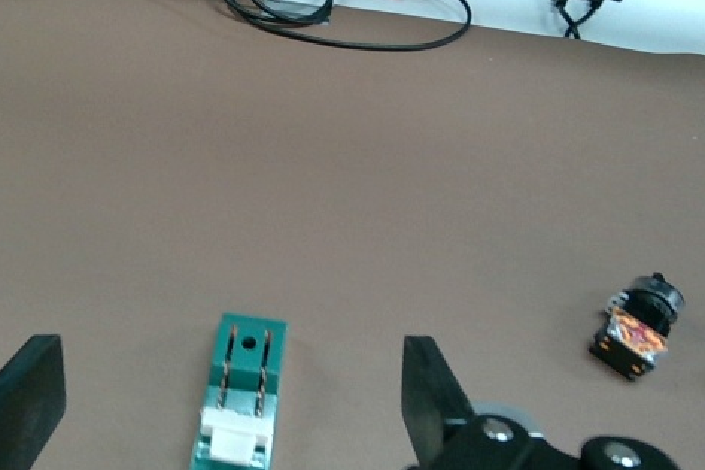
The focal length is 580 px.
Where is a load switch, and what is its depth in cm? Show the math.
Pixel: (236, 411)
Opposite edges: (201, 409), (276, 421)
Size in pixels = √((276 - 201)² + (421 - 409)²) = 76 px
Actual size ≈ 4.1 cm
Depth = focal length · actual size / size in pixels = 580 · 4.1 / 76 = 31.3 cm
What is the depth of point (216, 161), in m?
0.499
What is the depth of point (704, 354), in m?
0.405
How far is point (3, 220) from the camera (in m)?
0.445
